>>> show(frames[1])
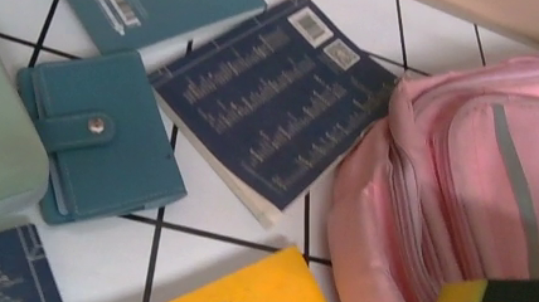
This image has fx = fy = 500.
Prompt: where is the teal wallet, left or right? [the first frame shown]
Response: left

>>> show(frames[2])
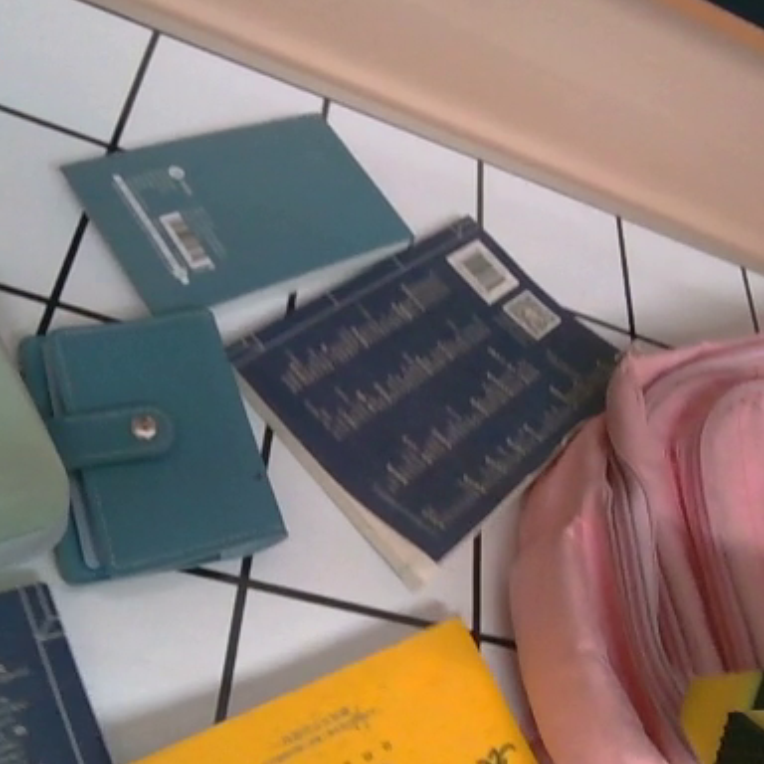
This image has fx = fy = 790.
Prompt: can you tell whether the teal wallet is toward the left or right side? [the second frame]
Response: left

